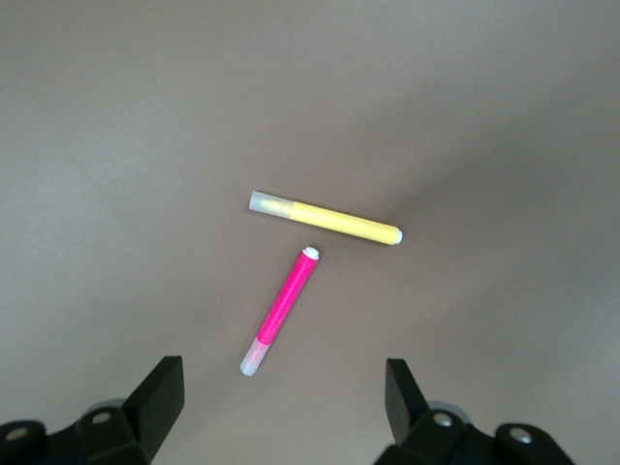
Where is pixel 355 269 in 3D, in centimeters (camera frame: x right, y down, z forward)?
(3.9, 3.2, 34.0)

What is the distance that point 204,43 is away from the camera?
0.285m

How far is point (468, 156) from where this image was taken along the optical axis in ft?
1.057

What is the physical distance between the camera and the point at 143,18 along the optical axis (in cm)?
27.8

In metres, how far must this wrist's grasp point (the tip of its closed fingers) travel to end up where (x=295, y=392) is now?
0.226

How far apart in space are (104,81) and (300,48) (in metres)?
0.154

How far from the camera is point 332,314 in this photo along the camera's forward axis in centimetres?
35.0

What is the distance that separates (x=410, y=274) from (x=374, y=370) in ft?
0.340

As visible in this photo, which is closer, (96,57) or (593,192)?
(96,57)

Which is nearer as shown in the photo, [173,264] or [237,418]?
[173,264]

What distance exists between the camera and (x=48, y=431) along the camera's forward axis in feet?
1.175

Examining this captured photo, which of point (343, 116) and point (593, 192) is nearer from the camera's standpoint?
point (343, 116)

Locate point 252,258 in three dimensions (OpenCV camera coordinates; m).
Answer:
(-0.053, 0.021, 0.331)

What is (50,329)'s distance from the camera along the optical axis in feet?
1.093

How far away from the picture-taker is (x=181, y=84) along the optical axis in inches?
11.46

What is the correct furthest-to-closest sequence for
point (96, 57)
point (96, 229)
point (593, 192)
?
point (593, 192) > point (96, 229) > point (96, 57)

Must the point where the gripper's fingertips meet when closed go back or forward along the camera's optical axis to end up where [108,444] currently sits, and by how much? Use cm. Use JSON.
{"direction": "back", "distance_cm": 6.7}

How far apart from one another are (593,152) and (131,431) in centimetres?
39.7

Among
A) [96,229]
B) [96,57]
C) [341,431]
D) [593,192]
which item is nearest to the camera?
[96,57]

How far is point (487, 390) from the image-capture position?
384 mm

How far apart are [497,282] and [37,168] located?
0.413 m

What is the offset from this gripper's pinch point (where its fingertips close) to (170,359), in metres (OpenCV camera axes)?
(-0.045, -0.010, -0.017)

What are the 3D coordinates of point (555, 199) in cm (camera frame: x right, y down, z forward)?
(22.1, -3.2, 33.8)

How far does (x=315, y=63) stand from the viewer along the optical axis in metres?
0.295

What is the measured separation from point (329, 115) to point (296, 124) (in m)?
0.028

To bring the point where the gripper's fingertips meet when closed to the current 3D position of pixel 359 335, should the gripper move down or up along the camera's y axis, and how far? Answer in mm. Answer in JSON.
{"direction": "down", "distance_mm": 37}

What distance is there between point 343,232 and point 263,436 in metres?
0.225
